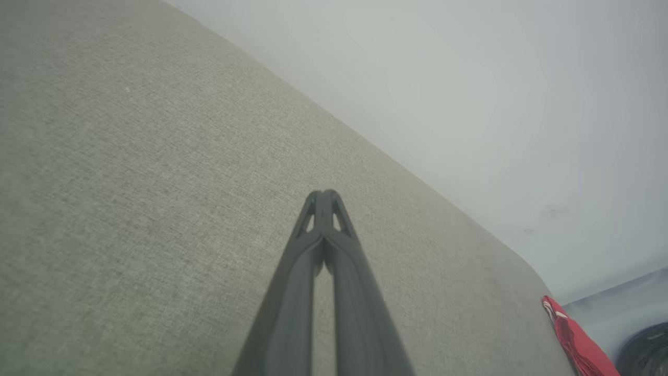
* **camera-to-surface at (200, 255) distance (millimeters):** 169
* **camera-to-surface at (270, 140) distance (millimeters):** 286
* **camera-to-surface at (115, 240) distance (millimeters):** 147
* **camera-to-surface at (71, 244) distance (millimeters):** 133
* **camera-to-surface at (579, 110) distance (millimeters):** 569
